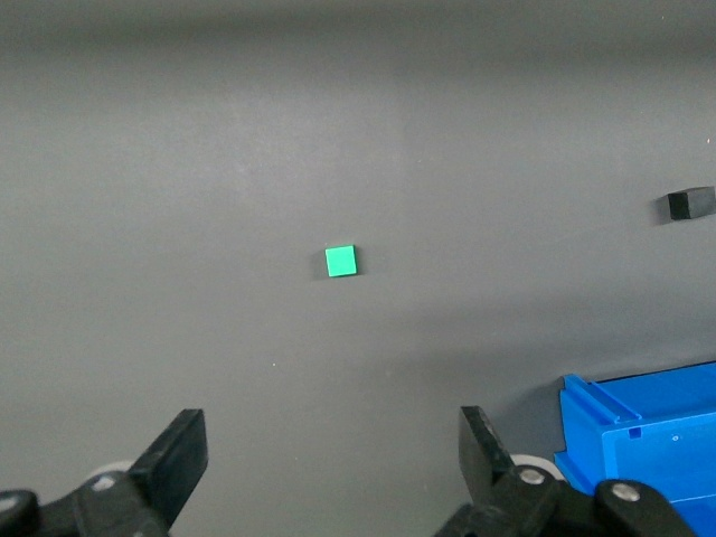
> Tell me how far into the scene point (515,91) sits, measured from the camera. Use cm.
55.9 centimetres
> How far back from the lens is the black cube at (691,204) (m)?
0.552 metres
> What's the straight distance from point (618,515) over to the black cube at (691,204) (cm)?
60.9 centimetres
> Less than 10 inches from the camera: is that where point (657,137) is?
no
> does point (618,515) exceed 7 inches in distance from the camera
no
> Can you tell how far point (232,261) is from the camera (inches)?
23.1 inches
